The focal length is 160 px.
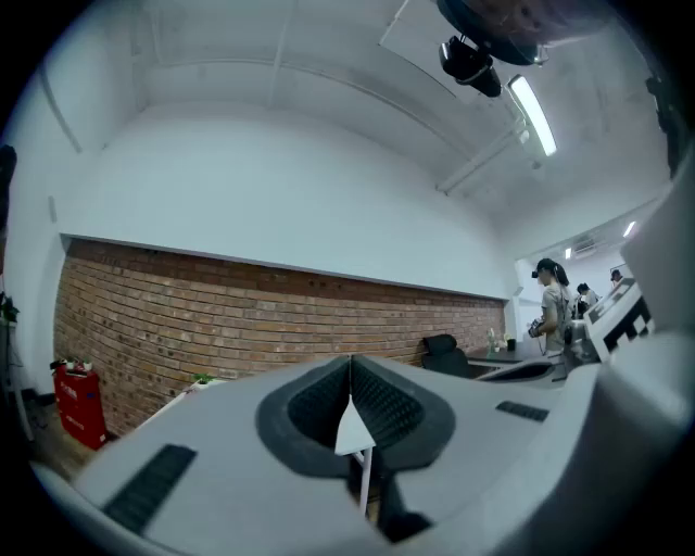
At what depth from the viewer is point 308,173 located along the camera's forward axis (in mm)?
1072

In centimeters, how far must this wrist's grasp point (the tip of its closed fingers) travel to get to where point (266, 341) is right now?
93.0

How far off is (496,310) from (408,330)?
78.42 inches

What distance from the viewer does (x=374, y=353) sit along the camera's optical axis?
1076mm

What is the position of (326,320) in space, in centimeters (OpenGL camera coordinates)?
(-13.9, -28.1, -101.2)

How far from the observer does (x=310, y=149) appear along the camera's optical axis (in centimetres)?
113.8

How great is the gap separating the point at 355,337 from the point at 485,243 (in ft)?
8.04

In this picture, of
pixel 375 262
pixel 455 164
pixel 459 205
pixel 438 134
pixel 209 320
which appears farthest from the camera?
pixel 459 205

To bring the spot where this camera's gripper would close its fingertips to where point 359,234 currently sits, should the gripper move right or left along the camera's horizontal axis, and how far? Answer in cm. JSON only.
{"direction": "right", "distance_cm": 7.3}

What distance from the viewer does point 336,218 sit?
106.4 centimetres

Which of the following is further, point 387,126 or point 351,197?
point 387,126

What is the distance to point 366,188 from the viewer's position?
125.8 centimetres

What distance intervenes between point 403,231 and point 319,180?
0.77 metres

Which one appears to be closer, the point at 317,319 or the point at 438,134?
the point at 317,319

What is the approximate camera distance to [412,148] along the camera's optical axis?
1.56 m

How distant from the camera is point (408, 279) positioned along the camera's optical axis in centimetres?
118.6

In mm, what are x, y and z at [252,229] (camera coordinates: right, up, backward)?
(-539, 265, -829)

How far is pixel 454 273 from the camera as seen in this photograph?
1.46 meters

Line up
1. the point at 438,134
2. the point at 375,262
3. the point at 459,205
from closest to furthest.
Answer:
1. the point at 375,262
2. the point at 438,134
3. the point at 459,205

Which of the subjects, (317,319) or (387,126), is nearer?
(317,319)

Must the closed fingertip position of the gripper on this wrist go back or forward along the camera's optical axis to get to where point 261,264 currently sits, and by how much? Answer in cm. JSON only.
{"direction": "forward", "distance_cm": 75.6}

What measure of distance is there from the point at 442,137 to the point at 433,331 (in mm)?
2095

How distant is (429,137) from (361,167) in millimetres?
996

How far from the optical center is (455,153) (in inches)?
59.64

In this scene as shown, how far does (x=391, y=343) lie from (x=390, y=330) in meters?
0.10

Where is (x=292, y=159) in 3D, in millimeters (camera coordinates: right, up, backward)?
(-420, 892, -1050)

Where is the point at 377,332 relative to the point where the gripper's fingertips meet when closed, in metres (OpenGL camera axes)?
(0.201, -0.350, -1.018)
